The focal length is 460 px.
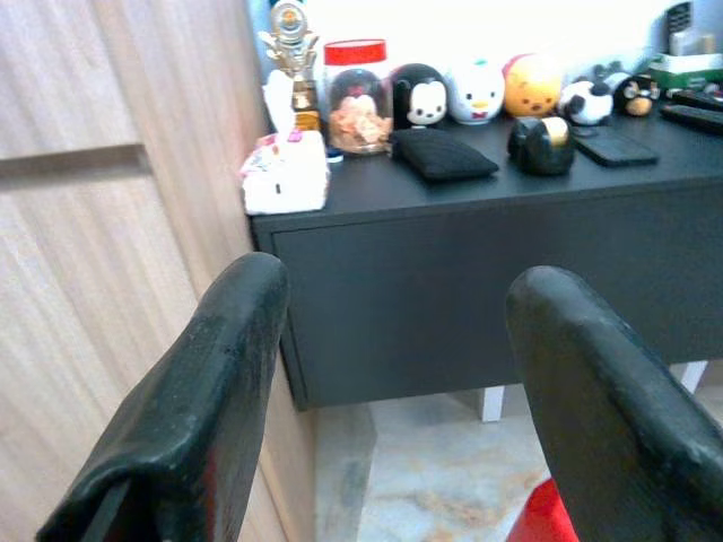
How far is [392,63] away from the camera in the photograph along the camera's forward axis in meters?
0.850

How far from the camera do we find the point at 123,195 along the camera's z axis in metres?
0.344

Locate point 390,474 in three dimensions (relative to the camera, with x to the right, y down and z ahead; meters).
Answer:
(0.065, 0.401, 0.875)

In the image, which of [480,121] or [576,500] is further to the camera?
[480,121]

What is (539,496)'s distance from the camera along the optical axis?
37.8cm

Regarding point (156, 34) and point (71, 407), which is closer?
point (156, 34)

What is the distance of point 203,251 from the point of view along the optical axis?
391 mm

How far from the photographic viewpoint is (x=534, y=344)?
9.1 centimetres

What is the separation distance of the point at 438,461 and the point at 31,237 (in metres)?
0.785

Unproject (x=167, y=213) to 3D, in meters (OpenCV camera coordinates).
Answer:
(-0.146, -0.041, 0.354)

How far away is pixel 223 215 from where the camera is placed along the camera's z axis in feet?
1.501

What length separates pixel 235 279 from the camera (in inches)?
3.51

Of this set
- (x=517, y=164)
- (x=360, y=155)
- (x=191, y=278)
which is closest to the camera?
(x=191, y=278)

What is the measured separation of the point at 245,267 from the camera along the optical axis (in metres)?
0.095

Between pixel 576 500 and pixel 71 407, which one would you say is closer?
pixel 576 500

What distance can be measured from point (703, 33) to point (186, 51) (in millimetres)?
965

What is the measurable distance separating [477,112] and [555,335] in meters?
0.786

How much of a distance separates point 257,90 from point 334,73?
0.456ft

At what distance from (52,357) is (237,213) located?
226 mm

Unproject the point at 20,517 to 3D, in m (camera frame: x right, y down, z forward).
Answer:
(-0.412, 0.311, 0.568)

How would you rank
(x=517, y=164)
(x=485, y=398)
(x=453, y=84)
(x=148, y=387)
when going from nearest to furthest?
(x=148, y=387) < (x=517, y=164) < (x=453, y=84) < (x=485, y=398)

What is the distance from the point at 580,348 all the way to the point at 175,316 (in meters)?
0.393

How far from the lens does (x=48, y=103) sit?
0.989 feet
